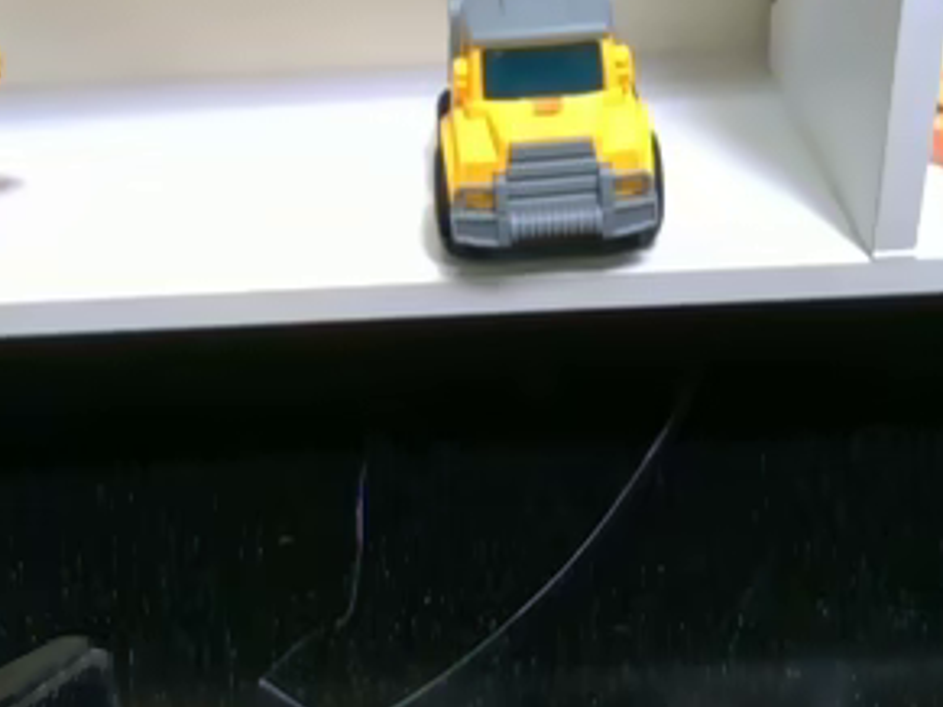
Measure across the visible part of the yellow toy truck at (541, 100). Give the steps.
Physical size: about 5.3 cm
Edges: (442, 100), (640, 100)
Size in pixels = 640 - 442 = 198 px
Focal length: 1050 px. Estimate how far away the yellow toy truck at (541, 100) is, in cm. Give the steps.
Depth = focal length * physical size / size in pixels = 1050 * 5.3 / 198 = 28.1 cm
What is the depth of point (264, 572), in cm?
34.0
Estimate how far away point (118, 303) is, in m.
0.298
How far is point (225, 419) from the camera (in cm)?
41.2
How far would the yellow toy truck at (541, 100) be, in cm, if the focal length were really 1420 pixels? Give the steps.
Depth = focal length * physical size / size in pixels = 1420 * 5.3 / 198 = 38.0 cm
